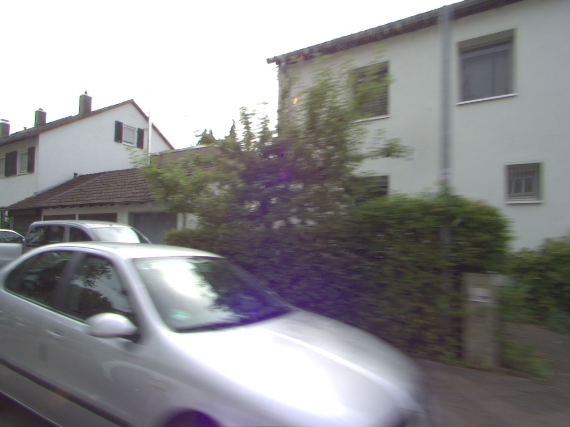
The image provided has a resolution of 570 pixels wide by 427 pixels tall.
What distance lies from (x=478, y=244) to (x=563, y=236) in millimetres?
4008

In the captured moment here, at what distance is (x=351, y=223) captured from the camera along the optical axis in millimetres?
4794

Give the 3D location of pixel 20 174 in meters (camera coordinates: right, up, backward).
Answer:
(-13.81, 1.99, -17.59)

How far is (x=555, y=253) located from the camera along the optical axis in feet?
20.3

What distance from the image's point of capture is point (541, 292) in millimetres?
6227

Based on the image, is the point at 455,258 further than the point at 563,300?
No

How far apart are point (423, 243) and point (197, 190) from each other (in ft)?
13.6

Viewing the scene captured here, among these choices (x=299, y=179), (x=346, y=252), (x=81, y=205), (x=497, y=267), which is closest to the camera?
(x=497, y=267)

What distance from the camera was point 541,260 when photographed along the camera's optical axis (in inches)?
250

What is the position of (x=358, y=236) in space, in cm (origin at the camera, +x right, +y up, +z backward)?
(100, -30, -485)

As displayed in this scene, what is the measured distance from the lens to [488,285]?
4015mm

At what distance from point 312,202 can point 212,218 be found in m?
1.77

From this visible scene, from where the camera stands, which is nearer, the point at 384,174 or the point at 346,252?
the point at 346,252

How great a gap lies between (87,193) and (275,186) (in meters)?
10.9

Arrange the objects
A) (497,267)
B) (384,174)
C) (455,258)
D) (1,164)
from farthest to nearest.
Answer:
(1,164)
(384,174)
(455,258)
(497,267)

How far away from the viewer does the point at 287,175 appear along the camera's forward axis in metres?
5.87

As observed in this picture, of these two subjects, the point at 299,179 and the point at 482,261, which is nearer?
the point at 482,261

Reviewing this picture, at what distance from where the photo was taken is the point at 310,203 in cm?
620

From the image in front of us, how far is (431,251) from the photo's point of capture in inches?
168

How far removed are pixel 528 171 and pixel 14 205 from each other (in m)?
18.9

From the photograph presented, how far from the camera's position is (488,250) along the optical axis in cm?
402

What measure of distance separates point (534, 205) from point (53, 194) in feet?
57.6

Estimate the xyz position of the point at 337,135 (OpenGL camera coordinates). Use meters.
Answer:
(0.73, 1.06, -4.99)
